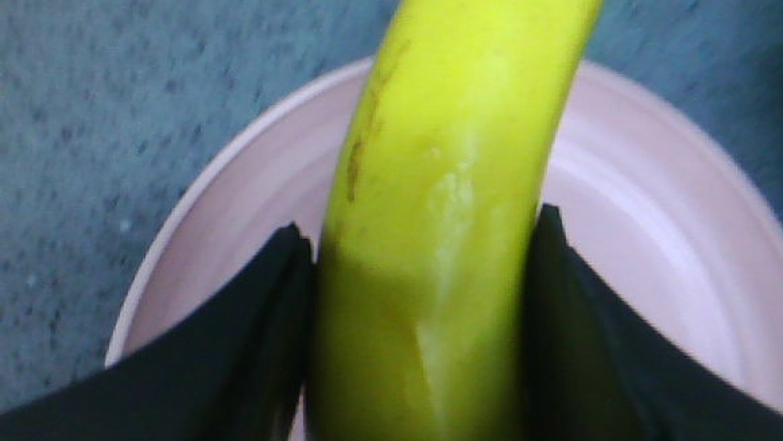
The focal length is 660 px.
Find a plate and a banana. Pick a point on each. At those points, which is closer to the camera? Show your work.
Plate: at (671, 224), depth ~ 20.9 cm
Banana: at (414, 394), depth ~ 10.1 cm
Compare the depths: 10.1 < 20.9
Closer to the camera: banana
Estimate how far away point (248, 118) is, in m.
0.208
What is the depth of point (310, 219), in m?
0.192
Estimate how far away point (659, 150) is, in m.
0.208
